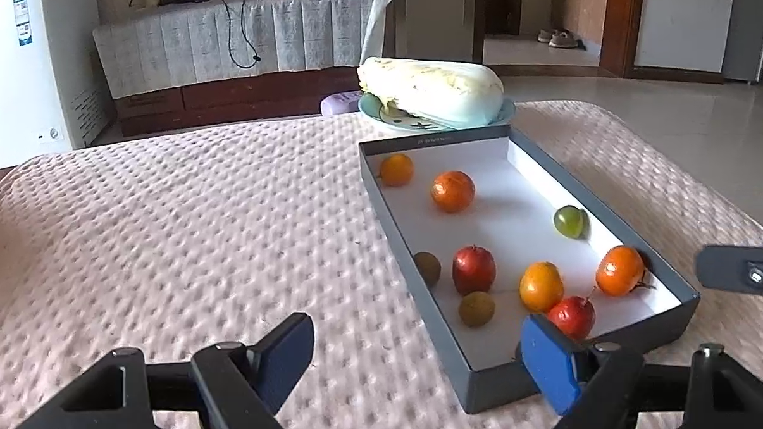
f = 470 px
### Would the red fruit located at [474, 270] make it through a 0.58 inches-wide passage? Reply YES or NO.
NO

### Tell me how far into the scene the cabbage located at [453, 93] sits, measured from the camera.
55.6 centimetres

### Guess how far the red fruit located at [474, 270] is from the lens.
32.7 centimetres

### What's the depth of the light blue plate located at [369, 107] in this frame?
60.9 centimetres

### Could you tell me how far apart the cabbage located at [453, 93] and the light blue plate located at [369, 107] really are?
11.9 centimetres

